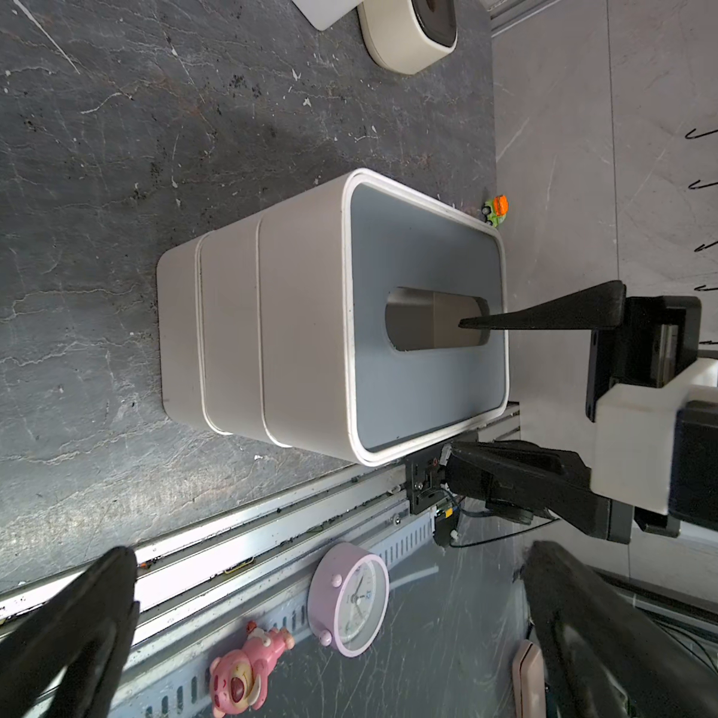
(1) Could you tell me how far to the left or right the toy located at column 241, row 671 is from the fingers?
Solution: left: 6.7 cm
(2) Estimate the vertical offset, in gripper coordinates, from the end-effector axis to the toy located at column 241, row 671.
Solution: down: 24.1 cm
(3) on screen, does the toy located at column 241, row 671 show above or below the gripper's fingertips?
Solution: below
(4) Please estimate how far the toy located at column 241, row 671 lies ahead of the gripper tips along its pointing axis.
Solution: 9.6 cm
